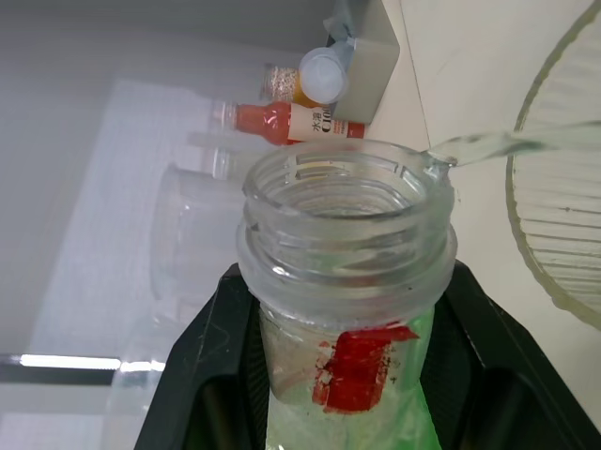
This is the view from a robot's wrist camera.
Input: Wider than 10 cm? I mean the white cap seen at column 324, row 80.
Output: No
